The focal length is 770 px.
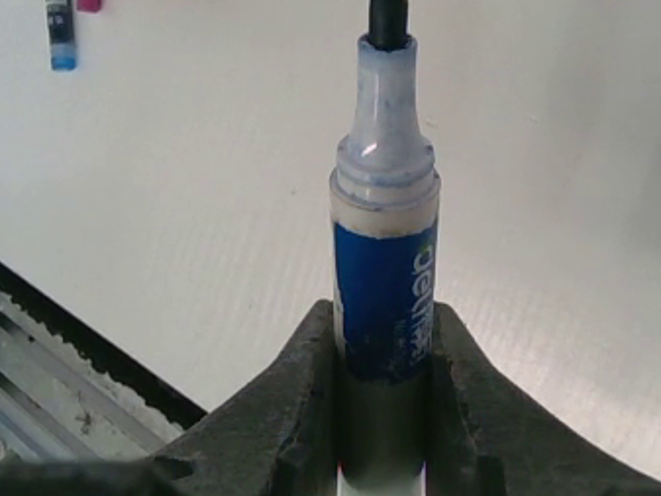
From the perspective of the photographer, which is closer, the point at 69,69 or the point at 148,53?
the point at 148,53

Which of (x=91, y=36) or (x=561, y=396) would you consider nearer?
(x=561, y=396)

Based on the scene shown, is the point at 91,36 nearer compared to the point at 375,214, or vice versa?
the point at 375,214

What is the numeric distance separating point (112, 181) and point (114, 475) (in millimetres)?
318

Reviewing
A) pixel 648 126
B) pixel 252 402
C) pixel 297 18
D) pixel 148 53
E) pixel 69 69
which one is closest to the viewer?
pixel 252 402

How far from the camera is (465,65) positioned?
0.237 meters

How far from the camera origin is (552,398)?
0.230 metres

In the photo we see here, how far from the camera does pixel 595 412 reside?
22.2 cm

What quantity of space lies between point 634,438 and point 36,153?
0.291 meters

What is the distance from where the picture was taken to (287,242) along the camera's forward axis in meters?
0.285

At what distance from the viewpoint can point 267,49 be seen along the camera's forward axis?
283 millimetres

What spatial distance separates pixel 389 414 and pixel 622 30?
0.142m

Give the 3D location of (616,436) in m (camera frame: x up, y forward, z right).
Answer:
(-0.055, 0.219, 0.084)

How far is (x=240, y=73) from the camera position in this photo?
0.957 feet

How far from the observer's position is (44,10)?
35.8 cm

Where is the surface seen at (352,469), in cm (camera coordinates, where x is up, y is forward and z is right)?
(-3.8, 13.2, 0.4)

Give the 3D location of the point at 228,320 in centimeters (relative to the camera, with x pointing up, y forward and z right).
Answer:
(-2.8, 30.6, -3.9)

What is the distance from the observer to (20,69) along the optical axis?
0.372m

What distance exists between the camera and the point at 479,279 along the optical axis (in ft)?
0.788

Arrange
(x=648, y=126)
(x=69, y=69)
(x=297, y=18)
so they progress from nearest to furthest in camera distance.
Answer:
(x=648, y=126)
(x=297, y=18)
(x=69, y=69)

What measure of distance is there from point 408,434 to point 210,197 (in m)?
0.197

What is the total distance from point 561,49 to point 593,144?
0.096ft

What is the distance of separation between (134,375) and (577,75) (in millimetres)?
227
